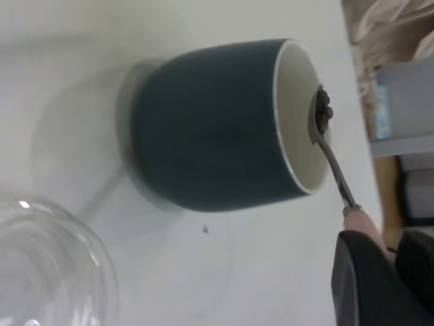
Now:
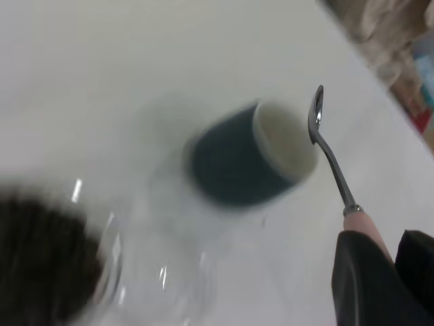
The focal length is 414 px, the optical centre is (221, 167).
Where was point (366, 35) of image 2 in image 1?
[356, 38]
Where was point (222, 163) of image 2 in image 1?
[188, 115]
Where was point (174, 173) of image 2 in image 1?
[101, 102]
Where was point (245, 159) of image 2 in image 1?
[232, 124]
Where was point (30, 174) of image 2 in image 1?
out of view
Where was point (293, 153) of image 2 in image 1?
[303, 143]
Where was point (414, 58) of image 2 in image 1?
[378, 84]
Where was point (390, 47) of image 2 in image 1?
[367, 62]
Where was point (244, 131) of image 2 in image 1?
[248, 77]
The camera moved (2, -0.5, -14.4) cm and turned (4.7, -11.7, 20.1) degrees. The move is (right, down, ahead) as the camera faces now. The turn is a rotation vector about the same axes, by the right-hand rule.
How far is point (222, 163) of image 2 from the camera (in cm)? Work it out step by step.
Same point in image 1: (188, 115)
Lens distortion: small
Corrected for the turn = (188, 115) rotated by (-4.7, 11.7, -20.1) degrees = (261, 148)
Shift in x = 261 - 222 = 39 px
Pixels from centre = 261 - 221 = 40 px
Depth = (focal length * move right - pixels from centre * move ahead) / shift = (414 * 2 - 40 * (-14.4)) / 39 = (828 - (-576)) / 39 = 1404 / 39 = 36.0 cm
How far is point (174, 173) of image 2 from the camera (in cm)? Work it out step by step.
Same point in image 1: (101, 102)
Lens distortion: small
Corrected for the turn = (101, 102) rotated by (-4.7, 11.7, -20.1) degrees = (179, 166)
Shift in y = 166 - 173 = -7 px, too small to triangulate
Estimated depth ≈ 37.7 cm
